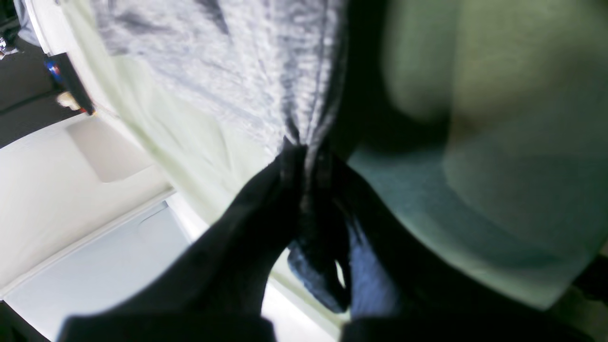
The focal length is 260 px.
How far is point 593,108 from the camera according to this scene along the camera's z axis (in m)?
0.068

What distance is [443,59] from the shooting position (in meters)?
0.087

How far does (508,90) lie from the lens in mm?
79

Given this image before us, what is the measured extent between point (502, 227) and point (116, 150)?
674 millimetres

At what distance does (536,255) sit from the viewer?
100mm

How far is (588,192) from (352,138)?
8.8 centimetres

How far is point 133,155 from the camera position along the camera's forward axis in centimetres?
53.9

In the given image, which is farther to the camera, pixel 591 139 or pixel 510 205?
pixel 510 205

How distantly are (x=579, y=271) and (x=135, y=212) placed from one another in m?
0.554

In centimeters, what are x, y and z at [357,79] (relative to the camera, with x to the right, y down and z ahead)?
(2.1, -4.2, 11.4)

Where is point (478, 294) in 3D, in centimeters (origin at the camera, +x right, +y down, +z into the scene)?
(3.4, 2.4, 5.1)

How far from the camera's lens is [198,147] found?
28.6 centimetres

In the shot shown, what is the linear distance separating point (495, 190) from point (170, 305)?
112mm

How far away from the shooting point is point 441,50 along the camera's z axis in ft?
0.282

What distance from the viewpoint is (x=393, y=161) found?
0.124 m

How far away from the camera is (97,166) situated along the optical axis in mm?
524

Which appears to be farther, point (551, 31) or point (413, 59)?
point (413, 59)

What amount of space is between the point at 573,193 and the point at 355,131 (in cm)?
8.3

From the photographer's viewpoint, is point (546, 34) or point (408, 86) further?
point (408, 86)

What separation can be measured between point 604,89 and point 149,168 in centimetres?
58.8

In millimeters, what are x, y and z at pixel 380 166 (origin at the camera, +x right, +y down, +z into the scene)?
(36, -4, 131)
